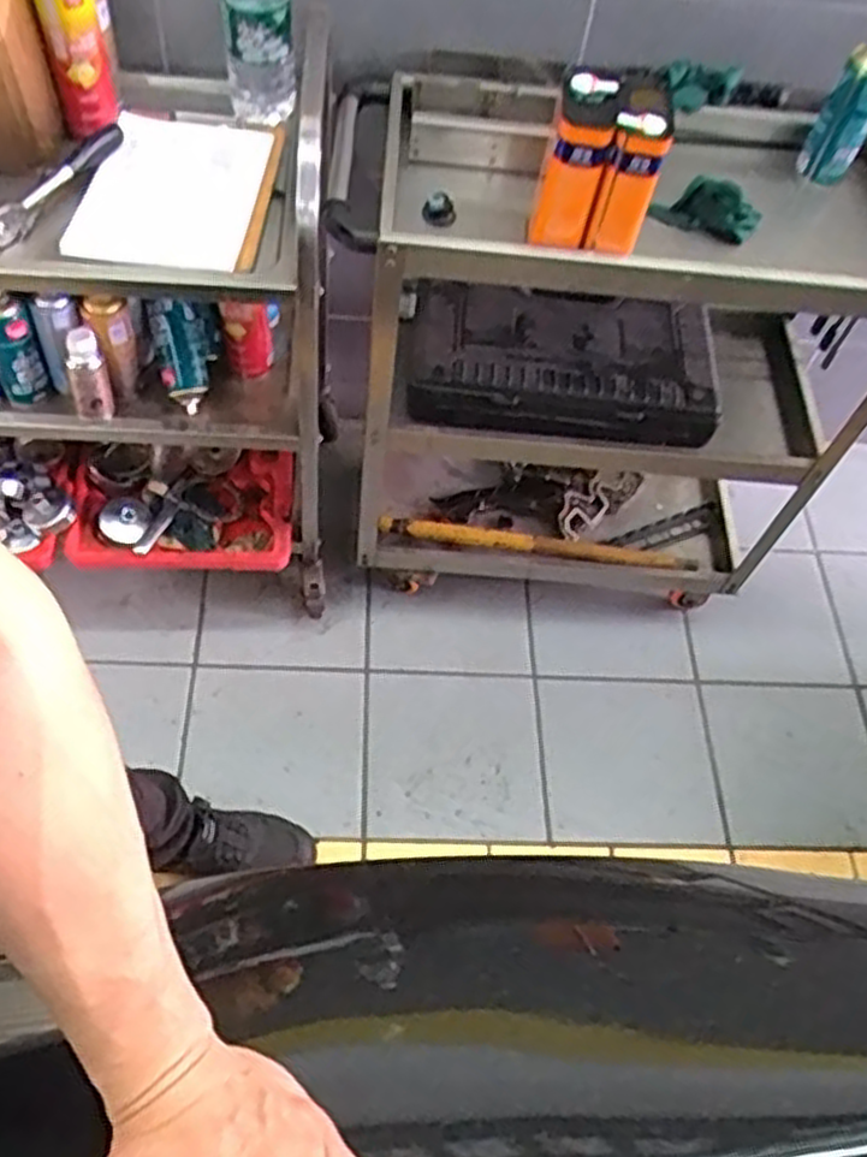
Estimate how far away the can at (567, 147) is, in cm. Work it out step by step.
Endpoints: (598, 70), (554, 248)
Real size ≈ 20.7 cm
Apparent size = √((598 − 554)² + (248 − 70)²) = 183 px
Focal length ≈ 900 px
Distance from the camera = focal length × real size ÷ apparent size = 900 × 20.7 ÷ 183 = 101.8 cm
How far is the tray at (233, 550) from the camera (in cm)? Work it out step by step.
Endpoints: (64, 535), (293, 535)
Real size ≈ 38.6 cm
Apparent size = 293 − 64 = 229 px
Distance from the camera = focal length × real size ÷ apparent size = 900 × 38.6 ÷ 229 = 151.7 cm
